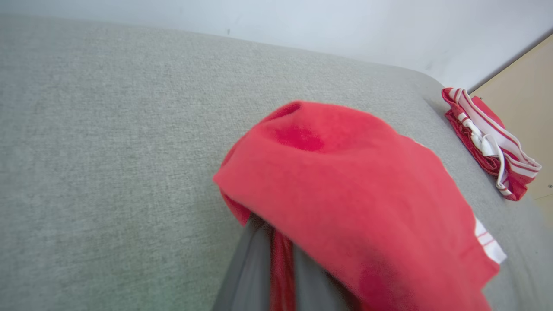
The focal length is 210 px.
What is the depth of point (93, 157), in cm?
11.7
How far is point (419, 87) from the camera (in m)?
0.395
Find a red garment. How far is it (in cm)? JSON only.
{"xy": [471, 117], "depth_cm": 31.1}
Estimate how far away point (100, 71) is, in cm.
15.5
